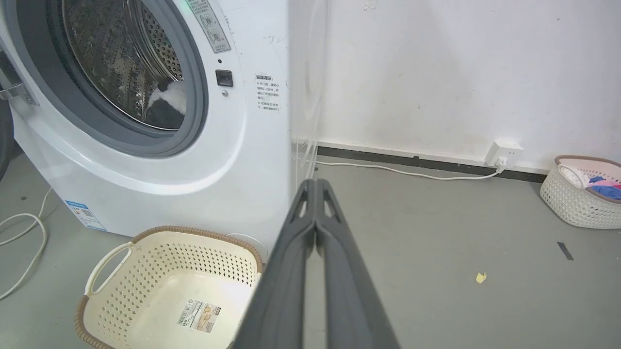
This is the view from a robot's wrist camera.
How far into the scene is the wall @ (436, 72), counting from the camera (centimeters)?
Approximately 74.2 cm
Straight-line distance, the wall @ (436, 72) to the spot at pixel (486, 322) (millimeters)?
Approximately 699 mm
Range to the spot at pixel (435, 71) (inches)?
Approximately 29.2 in
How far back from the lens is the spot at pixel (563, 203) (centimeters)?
Approximately 75.5 cm
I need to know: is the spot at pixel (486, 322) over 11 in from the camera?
Yes
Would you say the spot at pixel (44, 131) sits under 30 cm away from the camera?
No
